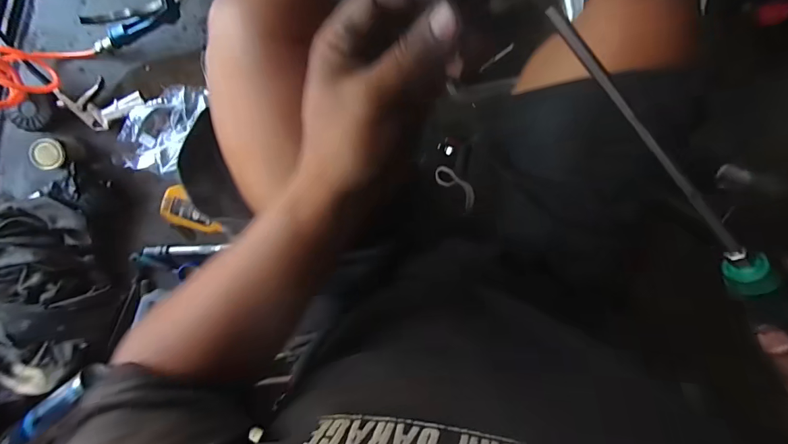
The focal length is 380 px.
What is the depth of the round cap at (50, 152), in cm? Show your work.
Edge pixels: (28, 154), (67, 154)
Real size: about 6.0 cm
Size in pixels = 67 - 28 = 39 px
Depth = focal length * real size / size in pixels = 380 * 6.0 / 39 = 58.5 cm
